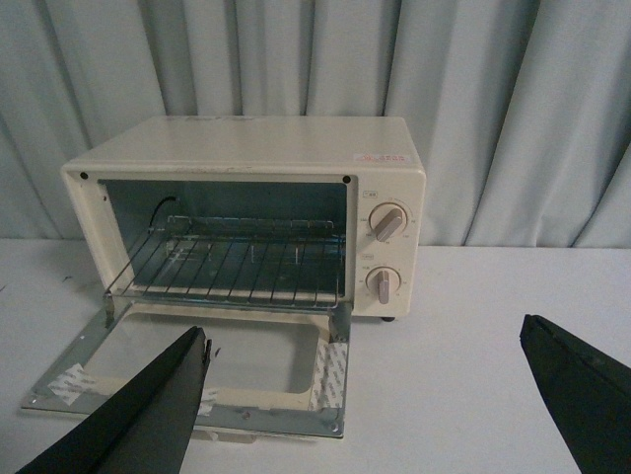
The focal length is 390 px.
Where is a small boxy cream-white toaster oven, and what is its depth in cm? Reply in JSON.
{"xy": [259, 231], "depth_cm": 58.2}
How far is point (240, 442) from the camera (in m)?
0.35
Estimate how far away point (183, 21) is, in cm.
48.1
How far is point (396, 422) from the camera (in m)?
0.37
